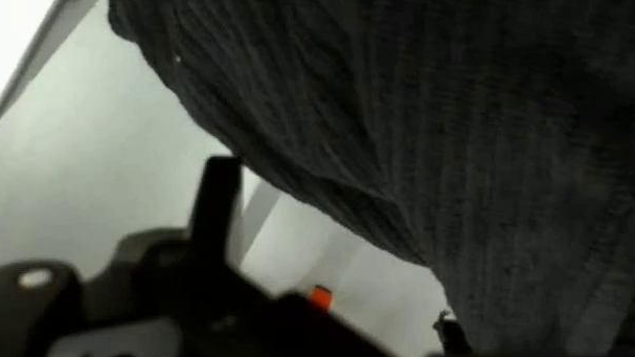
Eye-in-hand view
Q1. depth of point (176, 142)
Round it. Answer in a sentence.
A1. Its depth is about 146 centimeters.

Q2. How much more distant than point (587, 165) is point (14, 23)? Round it. Answer in a sentence.
A2. I'd say 5 centimeters.

Q3. Work out which of point (181, 221) and point (248, 37) is closer to the camera. Tell me briefly.
A3. Point (248, 37), by the look of it.

Q4. Give me the range from the camera to point (26, 280). Round it. Tell me briefly.
A4. 11 centimeters, roughly.

